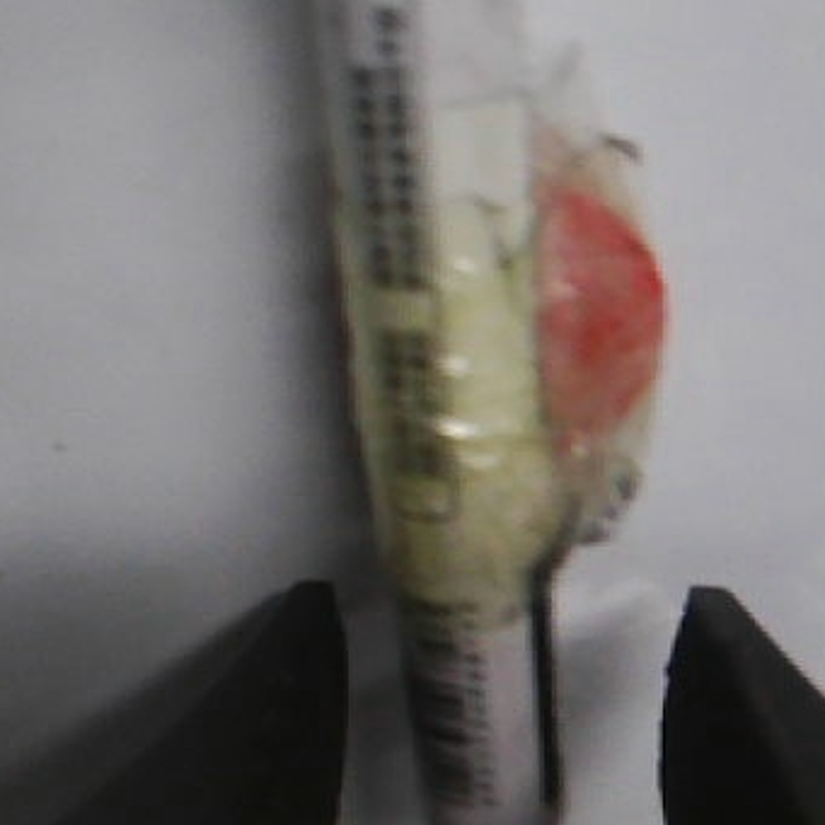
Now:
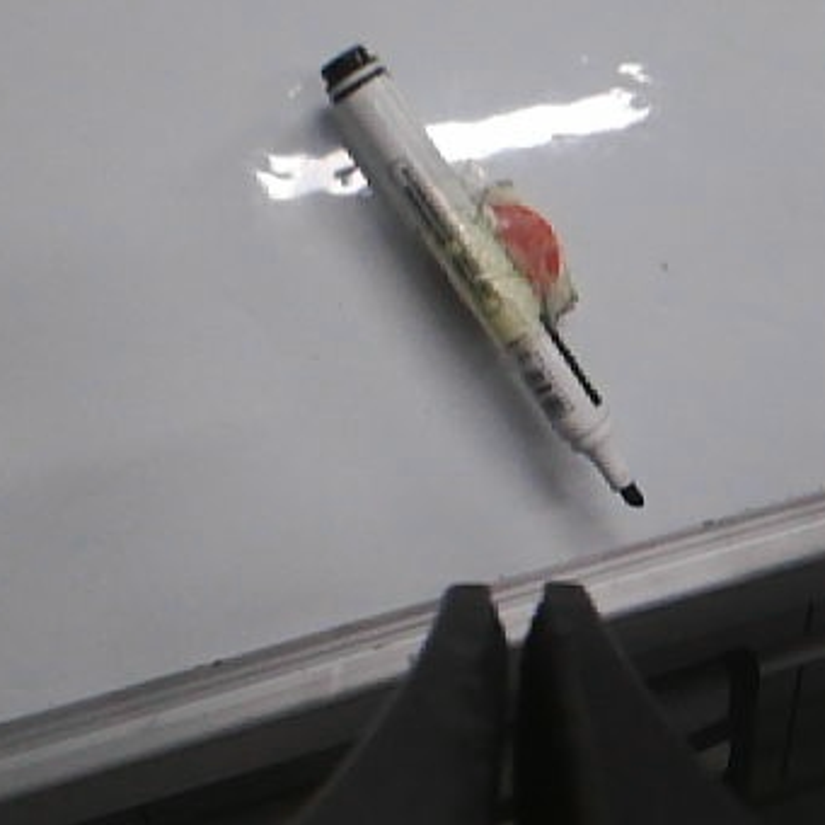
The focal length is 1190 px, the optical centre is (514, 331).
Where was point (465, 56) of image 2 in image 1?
out of view
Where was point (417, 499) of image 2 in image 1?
out of view
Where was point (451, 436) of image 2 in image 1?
hidden
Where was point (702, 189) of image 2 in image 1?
out of view
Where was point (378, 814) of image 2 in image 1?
on the gripper
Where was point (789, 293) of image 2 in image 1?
out of view
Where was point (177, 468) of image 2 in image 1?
out of view
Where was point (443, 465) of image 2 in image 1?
hidden
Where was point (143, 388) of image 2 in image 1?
out of view
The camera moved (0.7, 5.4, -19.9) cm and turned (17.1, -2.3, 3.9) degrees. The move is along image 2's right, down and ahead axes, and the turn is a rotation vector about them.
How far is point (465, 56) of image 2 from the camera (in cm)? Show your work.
Same point in image 1: out of view, so can't triangulate
Depth by eye ≈ 30.7 cm
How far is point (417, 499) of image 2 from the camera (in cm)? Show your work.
Same point in image 1: out of view, so can't triangulate
Depth by eye ≈ 31.4 cm
